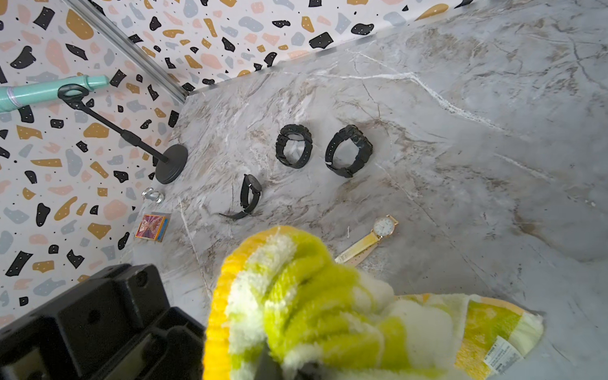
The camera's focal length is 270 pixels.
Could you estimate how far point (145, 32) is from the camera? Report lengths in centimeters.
Estimated at 73.0 centimeters.
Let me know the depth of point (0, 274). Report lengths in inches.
Approximately 21.8 inches.
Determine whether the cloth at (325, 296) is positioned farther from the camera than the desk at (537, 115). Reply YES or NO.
NO
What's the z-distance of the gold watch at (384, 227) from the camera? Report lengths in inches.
Approximately 15.9 inches.
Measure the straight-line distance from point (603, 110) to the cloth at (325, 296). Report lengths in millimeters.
Just about 454 millimeters.
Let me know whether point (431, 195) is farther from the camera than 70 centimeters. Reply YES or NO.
NO
